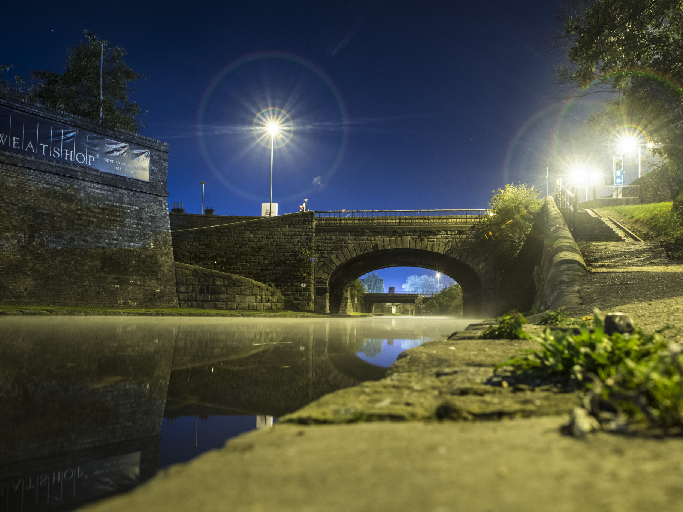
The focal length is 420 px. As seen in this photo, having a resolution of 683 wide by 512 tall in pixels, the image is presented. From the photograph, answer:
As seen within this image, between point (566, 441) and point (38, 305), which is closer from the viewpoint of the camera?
point (566, 441)

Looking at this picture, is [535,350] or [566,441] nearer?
[566,441]

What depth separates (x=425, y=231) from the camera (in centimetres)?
2675

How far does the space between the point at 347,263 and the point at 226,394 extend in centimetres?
2502

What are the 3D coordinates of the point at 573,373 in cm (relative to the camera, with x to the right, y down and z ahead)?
(140, 72, 248)

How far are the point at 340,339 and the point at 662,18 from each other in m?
12.8

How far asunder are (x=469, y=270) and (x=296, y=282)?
12223 millimetres

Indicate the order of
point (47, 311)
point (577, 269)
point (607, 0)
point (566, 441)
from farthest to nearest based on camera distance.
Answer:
point (47, 311) → point (607, 0) → point (577, 269) → point (566, 441)

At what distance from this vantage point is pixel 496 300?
25.1 m

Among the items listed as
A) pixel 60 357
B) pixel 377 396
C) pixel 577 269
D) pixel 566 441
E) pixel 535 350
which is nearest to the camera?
pixel 566 441

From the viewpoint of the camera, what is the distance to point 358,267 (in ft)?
108

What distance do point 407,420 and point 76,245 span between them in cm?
2246

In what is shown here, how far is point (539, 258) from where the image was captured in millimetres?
17182

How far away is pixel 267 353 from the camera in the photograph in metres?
5.79

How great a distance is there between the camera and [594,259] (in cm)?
1152

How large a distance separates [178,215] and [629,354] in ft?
107

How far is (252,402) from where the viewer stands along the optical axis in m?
3.18

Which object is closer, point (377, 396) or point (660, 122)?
point (377, 396)

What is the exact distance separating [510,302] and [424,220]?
7.32m

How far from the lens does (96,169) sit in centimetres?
2235

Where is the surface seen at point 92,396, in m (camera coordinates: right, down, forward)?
(-1.88, 1.07, 3.22)

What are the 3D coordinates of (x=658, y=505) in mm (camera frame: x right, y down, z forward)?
(808, 635, 1036)

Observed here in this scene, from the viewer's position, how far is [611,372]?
7.39 ft
